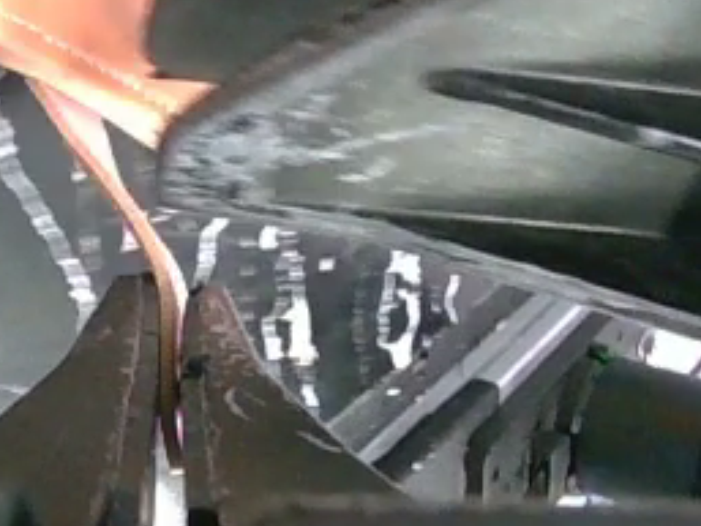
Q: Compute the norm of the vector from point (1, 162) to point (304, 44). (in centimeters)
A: I get 9.7 centimeters.
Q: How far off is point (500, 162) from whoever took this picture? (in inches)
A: I'd say 5.3 inches.
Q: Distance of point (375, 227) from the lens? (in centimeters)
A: It's roughly 13.8 centimeters from the lens.
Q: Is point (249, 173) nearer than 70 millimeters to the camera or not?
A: Nope.
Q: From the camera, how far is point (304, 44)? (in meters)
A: Looks like 0.124 meters.
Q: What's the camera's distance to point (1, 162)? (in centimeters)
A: Point (1, 162) sits about 19.8 centimeters away.
